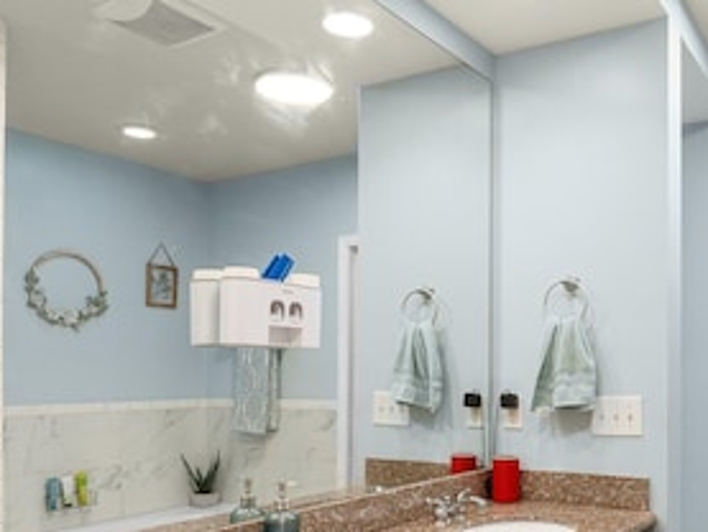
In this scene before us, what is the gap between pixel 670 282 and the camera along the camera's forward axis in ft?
7.19

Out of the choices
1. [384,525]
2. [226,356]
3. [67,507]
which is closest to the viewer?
[67,507]

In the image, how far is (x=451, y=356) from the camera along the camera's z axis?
2420mm

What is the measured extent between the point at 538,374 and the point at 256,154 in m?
1.10

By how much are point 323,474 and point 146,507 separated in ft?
1.61

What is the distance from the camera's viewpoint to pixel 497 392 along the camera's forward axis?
2.48m

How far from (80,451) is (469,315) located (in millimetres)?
1323

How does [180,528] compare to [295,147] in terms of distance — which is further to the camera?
[295,147]

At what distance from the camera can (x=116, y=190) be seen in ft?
5.16

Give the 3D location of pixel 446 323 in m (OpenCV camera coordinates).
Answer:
(0.30, 0.19, 2.41)

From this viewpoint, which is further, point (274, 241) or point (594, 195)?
point (594, 195)

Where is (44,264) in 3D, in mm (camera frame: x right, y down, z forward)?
(-517, 9, 1470)

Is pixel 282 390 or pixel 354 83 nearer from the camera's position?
pixel 282 390

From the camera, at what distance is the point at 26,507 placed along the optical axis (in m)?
1.40

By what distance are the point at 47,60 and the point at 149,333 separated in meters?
0.51

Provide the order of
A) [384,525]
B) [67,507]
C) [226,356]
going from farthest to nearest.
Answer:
1. [384,525]
2. [226,356]
3. [67,507]

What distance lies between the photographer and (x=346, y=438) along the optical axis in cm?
203

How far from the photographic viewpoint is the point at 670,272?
219 centimetres

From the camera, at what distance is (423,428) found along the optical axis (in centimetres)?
232

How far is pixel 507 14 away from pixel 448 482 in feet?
4.73

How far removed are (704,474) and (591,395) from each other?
1079 mm

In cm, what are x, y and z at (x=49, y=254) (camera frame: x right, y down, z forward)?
(-51, -1, 148)

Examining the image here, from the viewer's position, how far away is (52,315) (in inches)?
57.8
